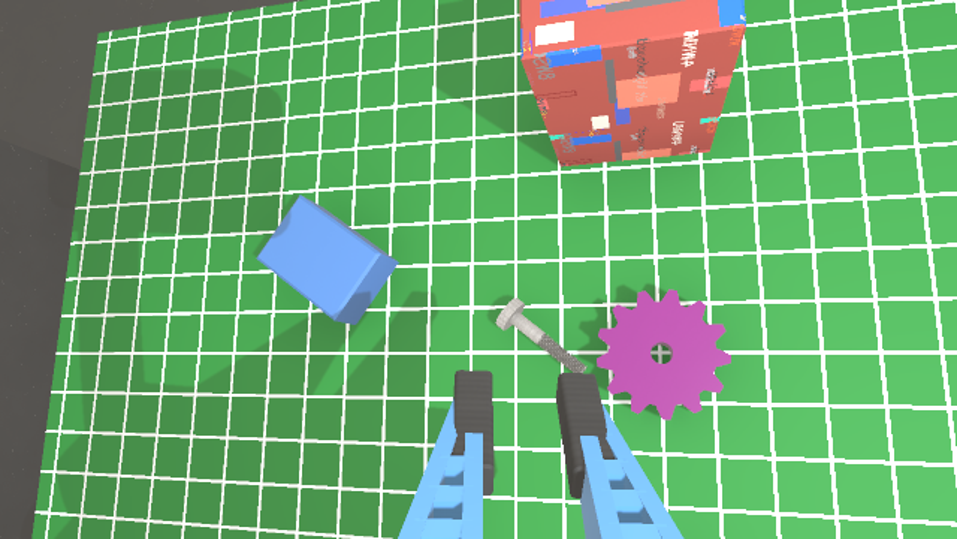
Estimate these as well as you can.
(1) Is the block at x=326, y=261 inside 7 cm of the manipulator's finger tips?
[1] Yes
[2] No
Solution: [2]
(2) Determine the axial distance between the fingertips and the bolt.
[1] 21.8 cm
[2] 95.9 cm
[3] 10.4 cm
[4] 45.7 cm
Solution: [3]
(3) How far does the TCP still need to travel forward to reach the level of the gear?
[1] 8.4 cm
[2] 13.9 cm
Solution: [1]
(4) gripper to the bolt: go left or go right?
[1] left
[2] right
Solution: [2]
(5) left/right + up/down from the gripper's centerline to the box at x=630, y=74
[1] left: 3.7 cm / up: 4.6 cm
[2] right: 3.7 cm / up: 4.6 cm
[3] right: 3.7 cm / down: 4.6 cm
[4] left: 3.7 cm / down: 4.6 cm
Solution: [2]
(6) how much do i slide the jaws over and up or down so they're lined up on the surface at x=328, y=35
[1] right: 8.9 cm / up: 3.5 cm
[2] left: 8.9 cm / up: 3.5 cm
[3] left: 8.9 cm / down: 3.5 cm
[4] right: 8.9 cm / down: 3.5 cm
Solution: [2]
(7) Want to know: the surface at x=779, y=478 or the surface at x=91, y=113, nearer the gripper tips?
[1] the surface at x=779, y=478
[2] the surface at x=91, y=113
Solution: [1]
